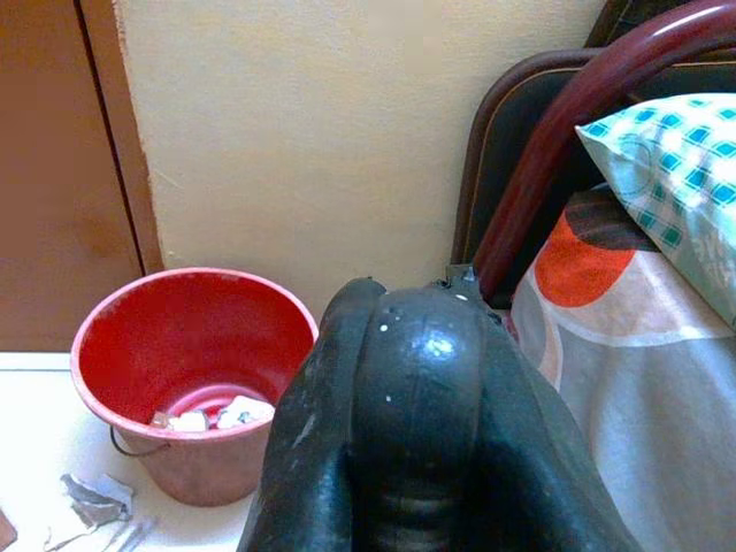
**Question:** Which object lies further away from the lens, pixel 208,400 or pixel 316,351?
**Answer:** pixel 208,400

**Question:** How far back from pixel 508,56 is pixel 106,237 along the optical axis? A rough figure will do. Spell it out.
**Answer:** one hundred fifty-six millimetres

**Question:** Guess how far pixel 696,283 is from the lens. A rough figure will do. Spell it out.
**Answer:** three hundred fifty-four millimetres

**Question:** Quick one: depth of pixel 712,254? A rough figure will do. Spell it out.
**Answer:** three hundred twenty-nine millimetres

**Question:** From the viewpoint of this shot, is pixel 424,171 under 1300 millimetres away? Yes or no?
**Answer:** yes

